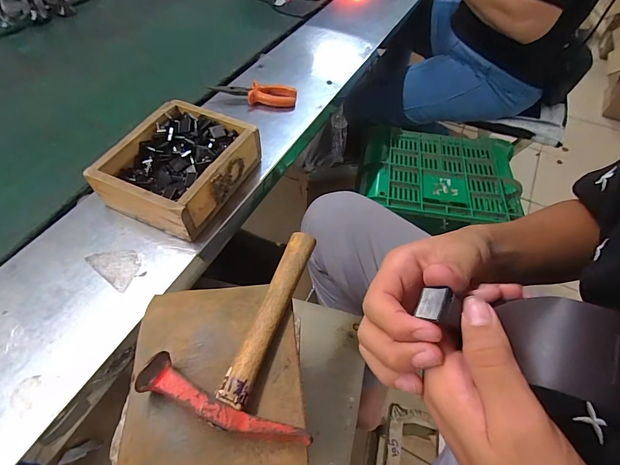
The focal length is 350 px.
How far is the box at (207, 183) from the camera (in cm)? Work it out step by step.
Edge pixels: (220, 113), (131, 218)
Actual span: about 19.2 cm
Apparent span = sqrt((220 - 131)^2 + (218 - 113)^2) = 138 px
Depth = focal length * actual span / apparent span = 350 * 19.2 / 138 = 48.7 cm
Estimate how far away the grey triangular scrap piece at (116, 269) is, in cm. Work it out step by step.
Edge pixels: (86, 256), (124, 291)
Actual span: about 6.4 cm
Apparent span = sqrt((124 - 86)^2 + (291 - 256)^2) = 52 px
Depth = focal length * actual span / apparent span = 350 * 6.4 / 52 = 43.1 cm
